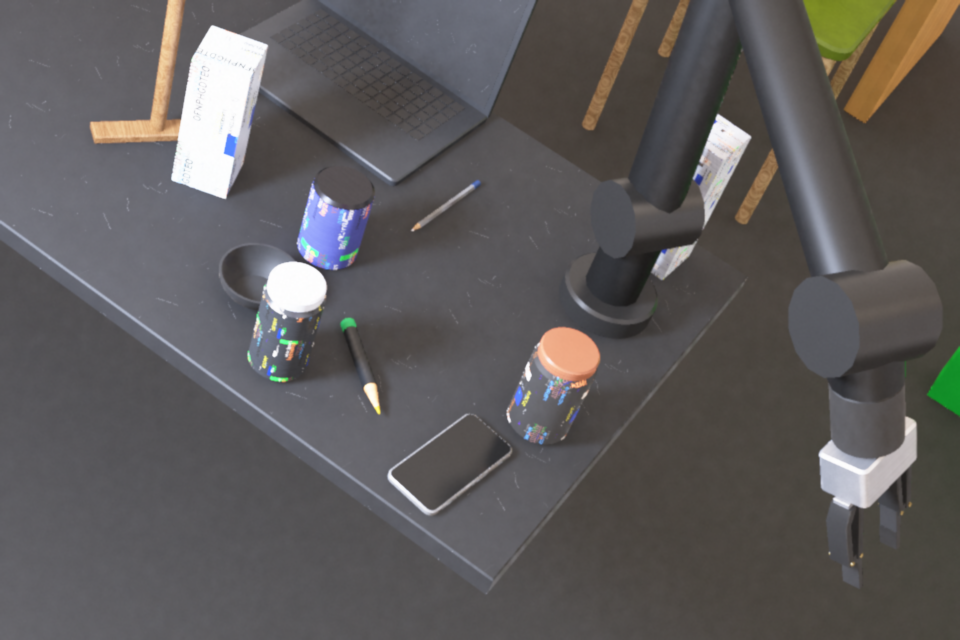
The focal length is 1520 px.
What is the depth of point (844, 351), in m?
1.34
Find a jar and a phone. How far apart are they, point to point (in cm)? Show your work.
Jar: at (554, 385), depth ≈ 166.5 cm
Phone: at (449, 464), depth ≈ 167.7 cm
Offset in the image plane ≈ 14.5 cm
Depth offset = 167.7 − 166.5 = 1.2 cm
Total distance = √(offset in the image plane² + depth offset²) = √(14.5² + 1.2²) = 14.5 cm
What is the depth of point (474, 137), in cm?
208.5
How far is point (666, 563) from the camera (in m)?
2.49
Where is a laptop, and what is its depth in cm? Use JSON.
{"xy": [391, 73], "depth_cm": 211.0}
